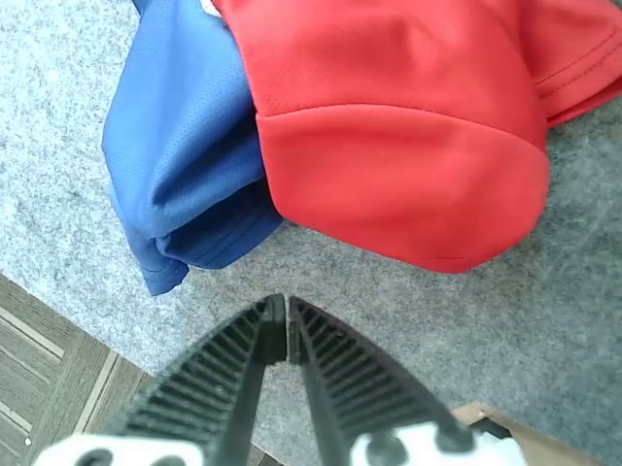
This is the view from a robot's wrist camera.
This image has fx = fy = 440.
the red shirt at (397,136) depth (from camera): 147 mm.
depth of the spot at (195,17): 154 mm.
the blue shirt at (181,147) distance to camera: 142 mm.
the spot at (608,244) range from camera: 208 mm.
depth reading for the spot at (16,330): 1149 mm.
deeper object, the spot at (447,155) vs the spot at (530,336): The spot at (530,336).
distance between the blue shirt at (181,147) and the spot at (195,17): 49 mm.
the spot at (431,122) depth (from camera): 148 mm.
